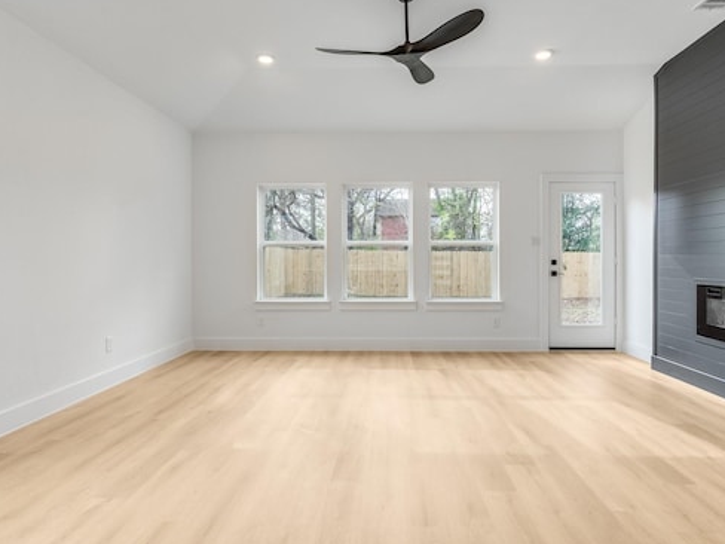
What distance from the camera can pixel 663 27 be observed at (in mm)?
3307

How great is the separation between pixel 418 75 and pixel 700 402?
126 inches

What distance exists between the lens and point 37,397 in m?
2.95

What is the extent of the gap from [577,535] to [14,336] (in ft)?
10.6

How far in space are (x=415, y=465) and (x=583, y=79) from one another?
398 cm

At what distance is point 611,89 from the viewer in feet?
14.0

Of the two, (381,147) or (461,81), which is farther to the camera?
(381,147)

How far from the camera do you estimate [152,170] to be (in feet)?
14.1

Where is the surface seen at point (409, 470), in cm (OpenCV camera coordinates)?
(24, 99, 217)

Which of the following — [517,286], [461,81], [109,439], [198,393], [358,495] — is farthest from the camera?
[517,286]

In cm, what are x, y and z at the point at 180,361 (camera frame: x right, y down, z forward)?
(-189, 93, 459)

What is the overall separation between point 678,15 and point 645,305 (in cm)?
272

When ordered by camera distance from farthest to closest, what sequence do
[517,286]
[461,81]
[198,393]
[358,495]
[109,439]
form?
[517,286] → [461,81] → [198,393] → [109,439] → [358,495]

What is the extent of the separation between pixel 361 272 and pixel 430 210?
110 centimetres

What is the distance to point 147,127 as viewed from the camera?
420cm

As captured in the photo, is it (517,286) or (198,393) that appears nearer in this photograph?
(198,393)

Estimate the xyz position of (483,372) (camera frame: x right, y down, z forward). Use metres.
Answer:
(1.16, 0.95, 4.10)

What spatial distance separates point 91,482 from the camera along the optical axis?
2.11m

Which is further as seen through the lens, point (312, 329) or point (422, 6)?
point (312, 329)

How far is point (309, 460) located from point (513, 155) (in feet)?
13.5

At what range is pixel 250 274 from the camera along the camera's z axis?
5145mm

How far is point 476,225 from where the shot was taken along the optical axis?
514cm

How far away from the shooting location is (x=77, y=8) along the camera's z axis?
2.82m
